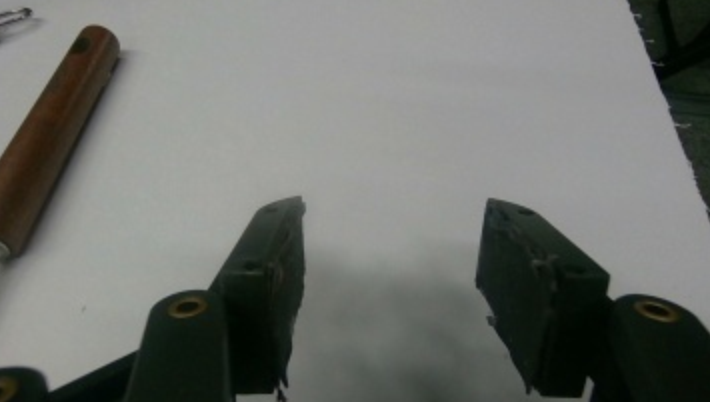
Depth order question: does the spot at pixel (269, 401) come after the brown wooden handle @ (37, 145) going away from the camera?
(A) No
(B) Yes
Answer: A
